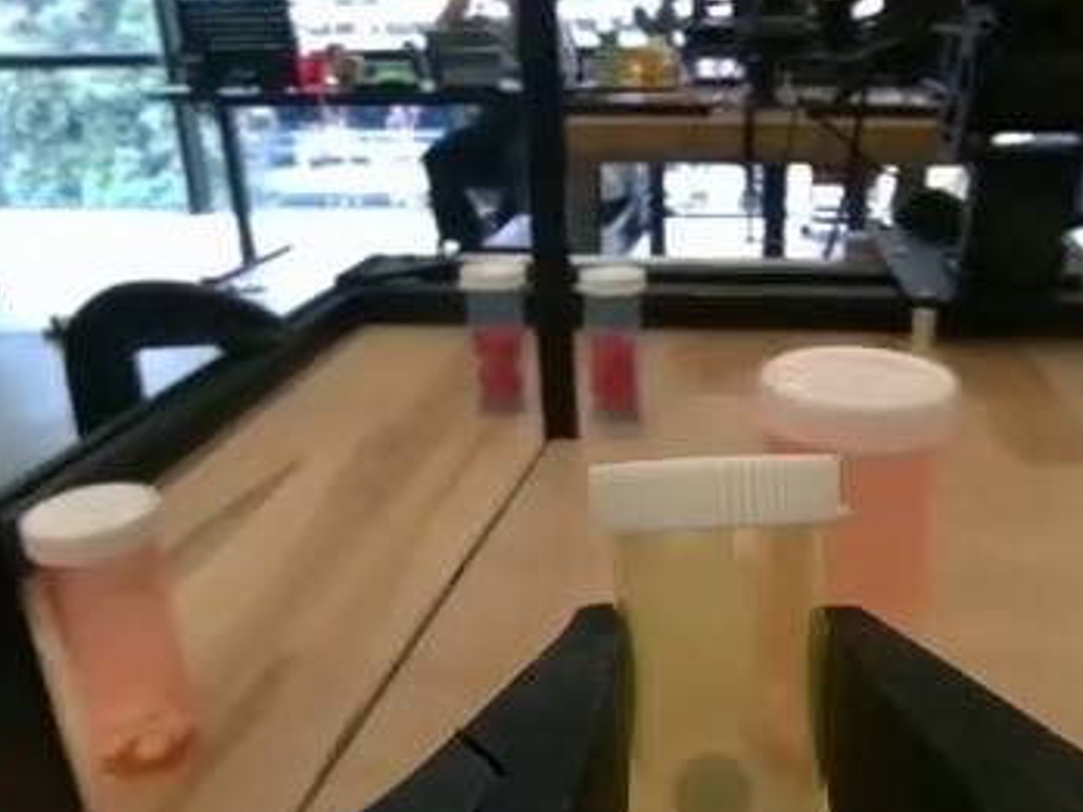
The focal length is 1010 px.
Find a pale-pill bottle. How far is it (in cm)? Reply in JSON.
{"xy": [91, 524], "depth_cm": 20.3}
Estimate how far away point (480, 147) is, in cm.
313.3
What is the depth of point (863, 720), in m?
0.09
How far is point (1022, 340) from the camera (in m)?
0.51
